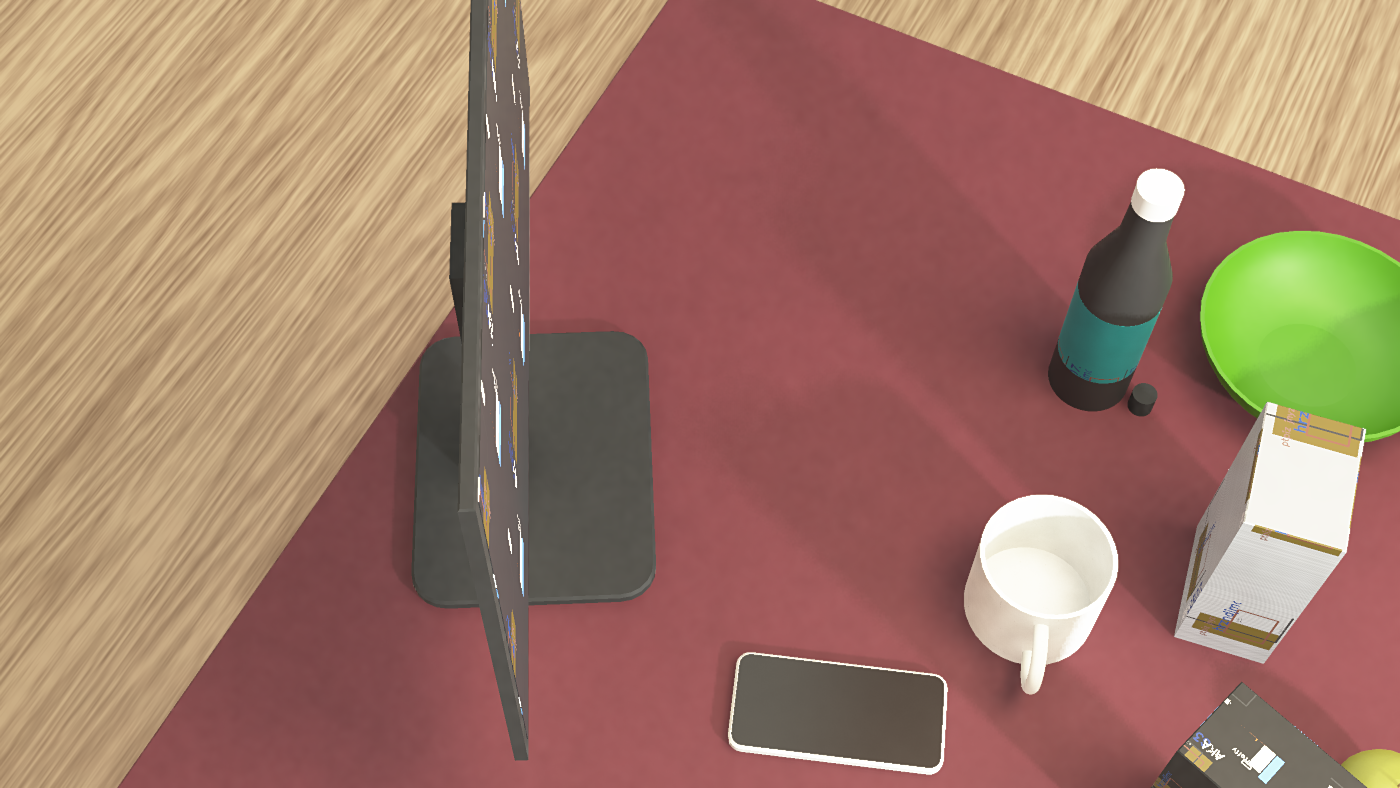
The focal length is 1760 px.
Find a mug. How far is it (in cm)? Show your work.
Location: (1039, 576)
Endpoints: (979, 639), (1097, 518)
Size in pixels = sqrt((1097 - 979)^2 + (639 - 518)^2) = 169 px
Physical size: about 11.4 cm
Depth = focal length * physical size / size in pixels = 1760 * 11.4 / 169 = 118.7 cm
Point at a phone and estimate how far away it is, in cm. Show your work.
Location: (838, 713)
Endpoints: (732, 700), (944, 725)
Size in pixels = sqrt((944 - 732)^2 + (725 - 700)^2) = 213 px
Physical size: about 14.2 cm
Depth = focal length * physical size / size in pixels = 1760 * 14.2 / 213 = 117.3 cm
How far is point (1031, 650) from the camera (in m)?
1.18
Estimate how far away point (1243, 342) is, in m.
1.33
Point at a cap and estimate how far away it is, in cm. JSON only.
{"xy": [1142, 399], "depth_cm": 129.1}
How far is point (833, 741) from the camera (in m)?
1.16
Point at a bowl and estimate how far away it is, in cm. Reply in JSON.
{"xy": [1308, 328], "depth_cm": 134.2}
